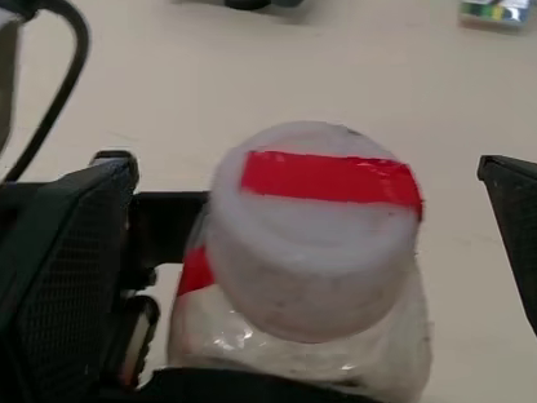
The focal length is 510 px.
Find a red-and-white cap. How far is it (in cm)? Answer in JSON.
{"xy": [314, 220], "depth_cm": 8.8}
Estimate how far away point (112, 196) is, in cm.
9.1
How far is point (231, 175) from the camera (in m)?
0.097
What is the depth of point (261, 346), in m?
0.094
